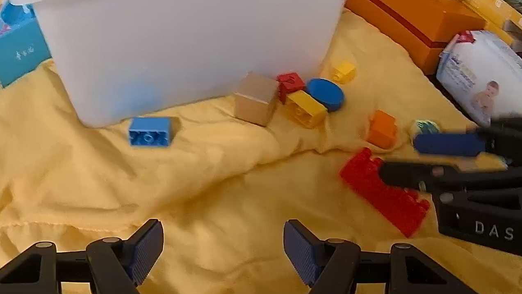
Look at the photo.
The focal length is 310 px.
1. What 3D move in camera directions (left/right, up/down, forward/back) takes the orange box @ (381, 136) to the position of the yellow brick @ (308, 112)? Give it in inches. Count right and down and forward as positive.
-2.5, -0.8, +0.5
2. Which vertical direction in the image is the orange box @ (381, 136) from the blue disc @ (322, 90)? Answer up or down.
down
